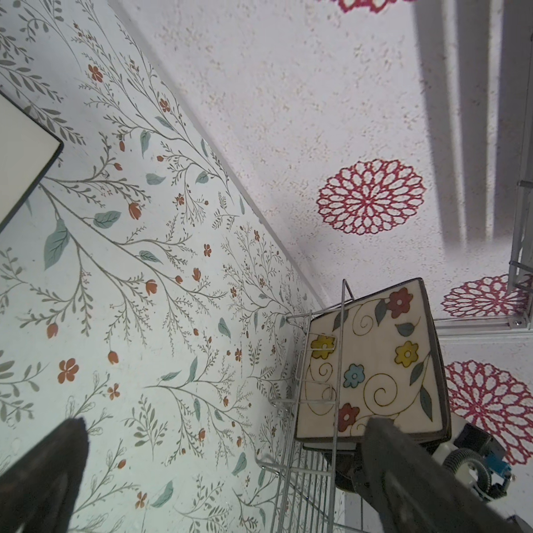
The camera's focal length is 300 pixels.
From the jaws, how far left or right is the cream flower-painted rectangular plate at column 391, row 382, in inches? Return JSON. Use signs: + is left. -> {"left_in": -8.6}
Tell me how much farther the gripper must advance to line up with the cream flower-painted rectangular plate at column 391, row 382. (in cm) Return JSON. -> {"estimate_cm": 21.7}
